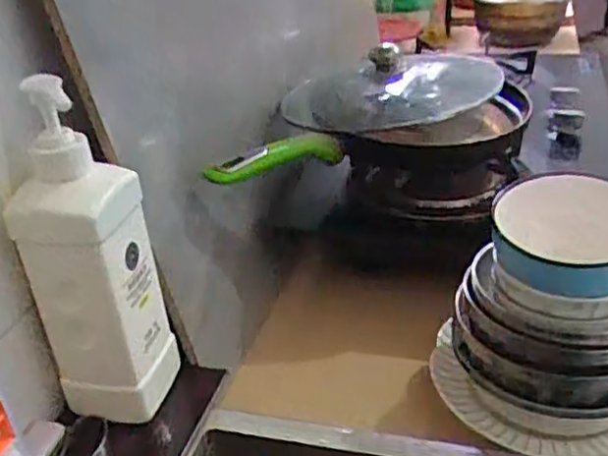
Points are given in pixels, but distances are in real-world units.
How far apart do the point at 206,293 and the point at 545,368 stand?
30.9 centimetres

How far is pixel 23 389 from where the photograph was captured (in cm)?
53.2

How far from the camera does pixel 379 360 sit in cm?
70.4

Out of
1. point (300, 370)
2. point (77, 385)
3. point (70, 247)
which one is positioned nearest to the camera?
point (70, 247)

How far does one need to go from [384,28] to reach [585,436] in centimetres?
110.7

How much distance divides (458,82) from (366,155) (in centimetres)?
16.3

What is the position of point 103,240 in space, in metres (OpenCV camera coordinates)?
(-0.145, 0.009, 0.494)

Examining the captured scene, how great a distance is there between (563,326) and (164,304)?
325 mm

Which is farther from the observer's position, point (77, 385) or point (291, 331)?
point (291, 331)

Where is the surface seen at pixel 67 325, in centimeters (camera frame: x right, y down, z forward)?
(-18.6, 7.7, 53.6)

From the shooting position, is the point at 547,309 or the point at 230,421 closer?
the point at 547,309

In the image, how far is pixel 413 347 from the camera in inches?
33.09

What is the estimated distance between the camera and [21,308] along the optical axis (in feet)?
1.734

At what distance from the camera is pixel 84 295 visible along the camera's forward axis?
515 millimetres

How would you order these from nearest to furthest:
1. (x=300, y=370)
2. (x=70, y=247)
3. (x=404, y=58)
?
1. (x=70, y=247)
2. (x=300, y=370)
3. (x=404, y=58)

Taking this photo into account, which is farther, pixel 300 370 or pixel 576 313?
pixel 300 370

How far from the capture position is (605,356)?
1.704 feet

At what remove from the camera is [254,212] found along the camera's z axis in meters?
0.738

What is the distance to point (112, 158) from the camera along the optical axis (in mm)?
545

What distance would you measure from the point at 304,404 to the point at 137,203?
27.4 cm

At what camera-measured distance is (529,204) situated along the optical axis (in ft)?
1.922

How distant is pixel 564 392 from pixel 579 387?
0.012 metres

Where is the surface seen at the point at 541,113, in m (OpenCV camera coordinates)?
(0.351, -0.169, 1.017)
